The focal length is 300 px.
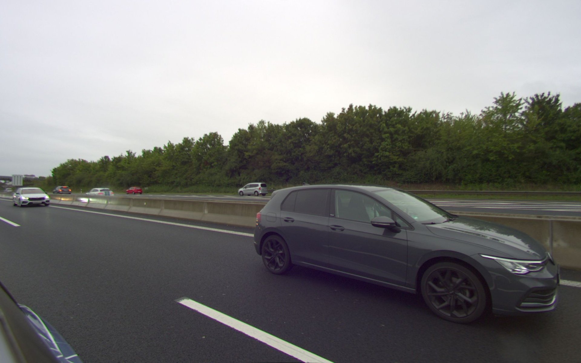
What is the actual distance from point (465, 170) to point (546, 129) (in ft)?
29.3

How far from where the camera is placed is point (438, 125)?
4166 centimetres

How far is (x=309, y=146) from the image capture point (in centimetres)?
5020

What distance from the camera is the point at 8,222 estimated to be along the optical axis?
13.3 metres

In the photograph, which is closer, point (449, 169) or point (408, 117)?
point (449, 169)

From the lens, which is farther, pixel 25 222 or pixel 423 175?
pixel 423 175

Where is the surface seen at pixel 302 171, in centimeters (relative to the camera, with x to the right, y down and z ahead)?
(262, -131, 4772)

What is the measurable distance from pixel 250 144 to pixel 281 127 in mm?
6606

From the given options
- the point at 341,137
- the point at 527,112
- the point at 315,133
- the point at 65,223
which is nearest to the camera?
the point at 65,223

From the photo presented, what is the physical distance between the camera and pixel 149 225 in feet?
38.0

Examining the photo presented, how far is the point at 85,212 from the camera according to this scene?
18465 millimetres

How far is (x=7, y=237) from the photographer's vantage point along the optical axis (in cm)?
924

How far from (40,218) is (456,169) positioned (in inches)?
1519

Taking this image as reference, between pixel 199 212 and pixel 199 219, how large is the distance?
1.08 feet

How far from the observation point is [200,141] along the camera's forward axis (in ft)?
213

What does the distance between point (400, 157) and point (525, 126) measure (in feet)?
49.3

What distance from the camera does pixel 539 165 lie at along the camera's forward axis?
1253 inches

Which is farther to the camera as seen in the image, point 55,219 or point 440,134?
point 440,134

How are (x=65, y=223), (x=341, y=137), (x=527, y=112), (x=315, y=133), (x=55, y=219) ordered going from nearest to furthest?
(x=65, y=223), (x=55, y=219), (x=527, y=112), (x=341, y=137), (x=315, y=133)

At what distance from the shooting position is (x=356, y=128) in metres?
43.4

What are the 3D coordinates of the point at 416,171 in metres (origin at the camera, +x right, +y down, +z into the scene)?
(16.62, -1.10, 38.34)

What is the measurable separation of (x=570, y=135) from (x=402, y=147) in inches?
656

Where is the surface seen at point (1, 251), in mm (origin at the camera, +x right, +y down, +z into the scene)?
(-6704, 1639, 7126)
